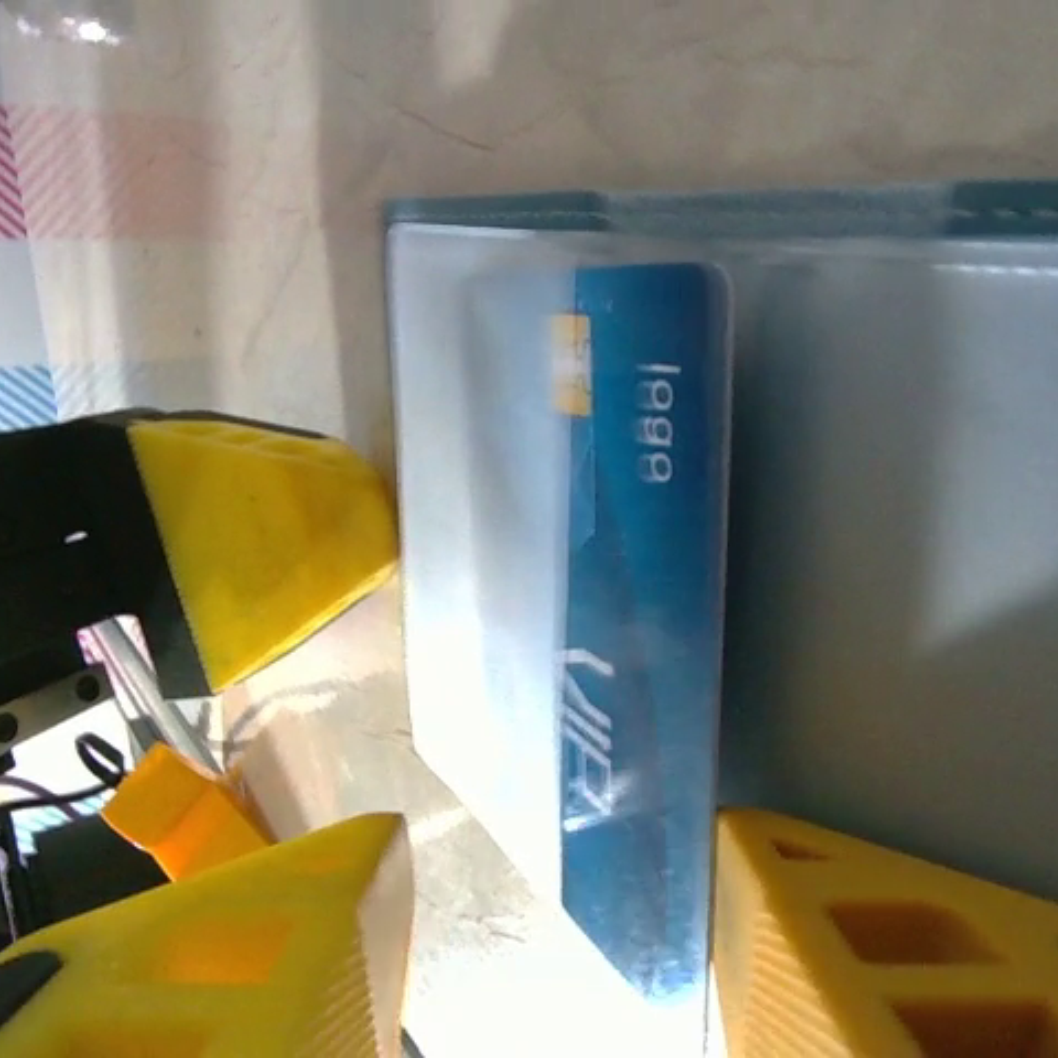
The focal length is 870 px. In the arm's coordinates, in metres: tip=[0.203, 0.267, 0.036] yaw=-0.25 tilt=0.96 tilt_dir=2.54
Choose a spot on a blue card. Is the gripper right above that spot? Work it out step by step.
Blue card: at (644, 574)
Going straight down, the gripper lands at: (594, 842)
Offset right in the image ≈ 0.007 m
Offset up in the image ≈ 0.032 m
Image right, in the arm's axes = (cos(yaw), sin(yaw)) = (cos(-0.25), sin(-0.25)) = (0.969, -0.247)
Image up, in the arm's axes = (-sin(yaw), cos(yaw)) = (0.247, 0.969)
Move = offset right × image right + offset up × image up = 0.007 × (0.969, -0.247) + 0.032 × (0.247, 0.969) = (0.015, 0.029) m
Goal = tip + move = (0.203, 0.267) + (0.015, 0.029) = (0.218, 0.296) m
Distance to move = √(0.015² + 0.029²) = 0.033 m
Lined up (within 0.02 m)? 0.033 ≥ 0.02, so no
